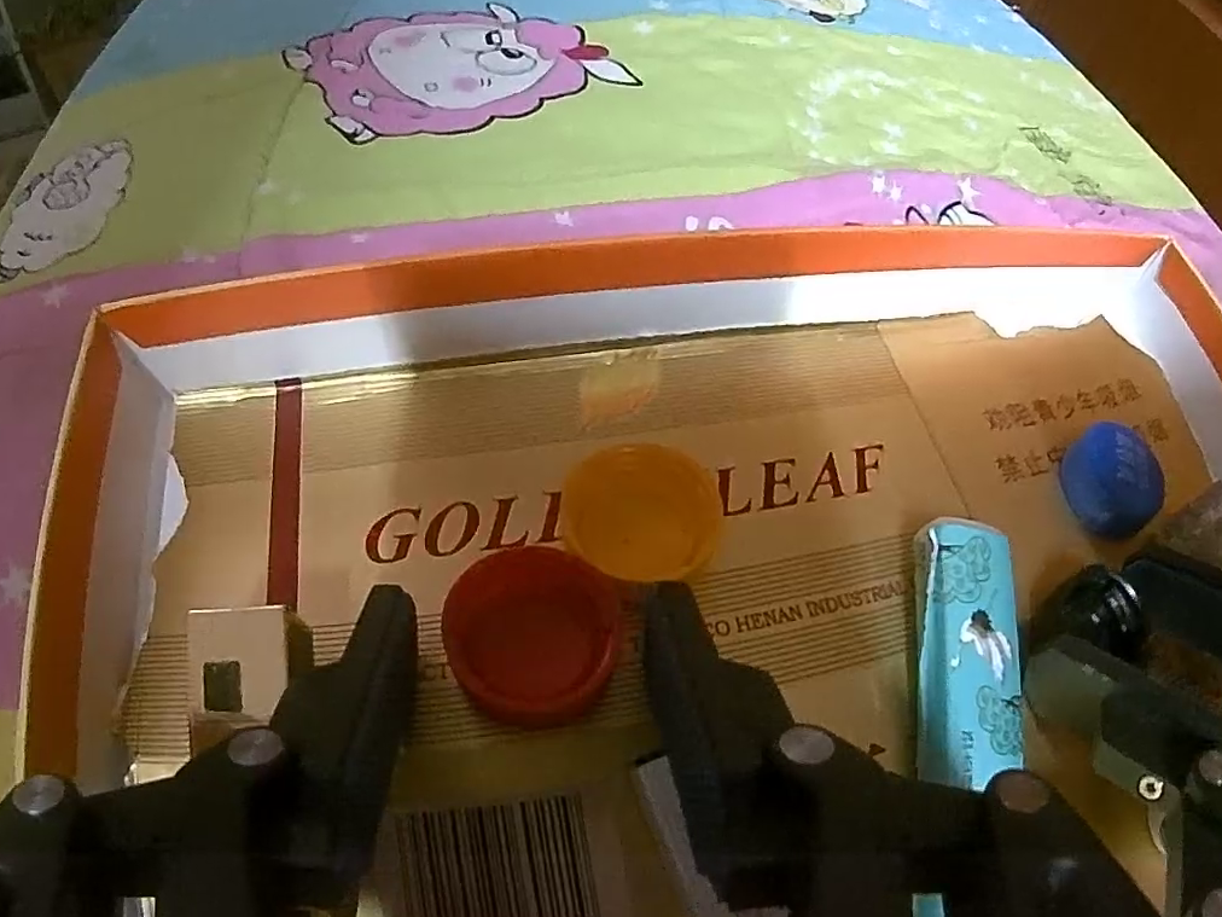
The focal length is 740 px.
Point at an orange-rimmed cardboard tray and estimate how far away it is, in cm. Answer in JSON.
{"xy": [546, 283], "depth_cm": 15.4}
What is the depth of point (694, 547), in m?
0.131
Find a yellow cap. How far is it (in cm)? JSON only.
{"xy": [642, 512], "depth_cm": 13.5}
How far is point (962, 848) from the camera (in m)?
0.061
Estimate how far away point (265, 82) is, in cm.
25.2
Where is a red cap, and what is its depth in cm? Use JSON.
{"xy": [534, 633], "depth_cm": 12.2}
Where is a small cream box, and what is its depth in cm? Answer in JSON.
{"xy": [238, 657], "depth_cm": 10.5}
